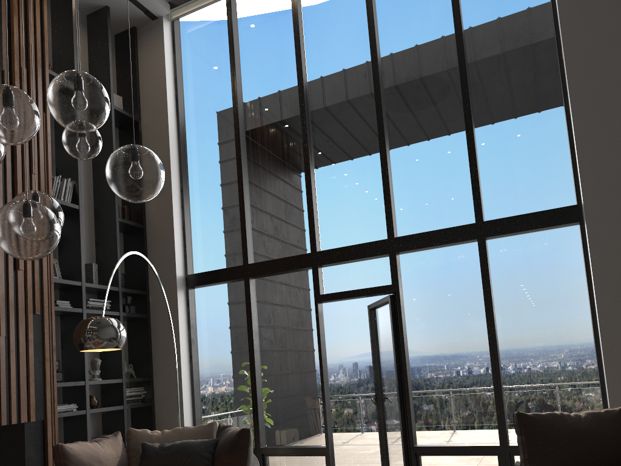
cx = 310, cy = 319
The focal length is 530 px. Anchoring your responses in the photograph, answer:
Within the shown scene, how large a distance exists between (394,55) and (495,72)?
107cm

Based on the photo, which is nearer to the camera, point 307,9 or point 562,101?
point 562,101

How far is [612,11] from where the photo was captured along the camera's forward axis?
442 cm

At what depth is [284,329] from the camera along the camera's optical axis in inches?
232

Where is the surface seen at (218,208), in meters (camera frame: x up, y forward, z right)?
(1.33, 6.36, -1.10)

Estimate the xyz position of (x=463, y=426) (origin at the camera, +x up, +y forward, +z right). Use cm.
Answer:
(-101, 501, 145)

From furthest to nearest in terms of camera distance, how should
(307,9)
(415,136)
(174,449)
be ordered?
(307,9) > (415,136) > (174,449)

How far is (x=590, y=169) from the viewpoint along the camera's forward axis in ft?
14.5

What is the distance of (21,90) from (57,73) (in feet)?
16.2

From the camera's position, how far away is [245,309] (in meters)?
5.99

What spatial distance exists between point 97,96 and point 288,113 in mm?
4379

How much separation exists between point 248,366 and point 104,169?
2845mm

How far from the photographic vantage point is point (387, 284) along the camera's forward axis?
5.41 m

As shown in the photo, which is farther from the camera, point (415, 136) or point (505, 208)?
point (415, 136)

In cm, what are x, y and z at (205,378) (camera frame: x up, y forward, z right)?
(-71, 631, -125)

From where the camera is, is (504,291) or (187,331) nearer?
(504,291)

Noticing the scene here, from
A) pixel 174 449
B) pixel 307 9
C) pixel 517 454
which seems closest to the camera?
pixel 174 449

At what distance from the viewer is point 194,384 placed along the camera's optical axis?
6.27 meters

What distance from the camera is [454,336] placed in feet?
16.7

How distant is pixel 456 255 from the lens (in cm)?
513

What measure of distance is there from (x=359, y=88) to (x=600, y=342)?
349cm

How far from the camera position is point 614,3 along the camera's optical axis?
4.42 m

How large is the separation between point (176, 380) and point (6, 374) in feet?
4.78
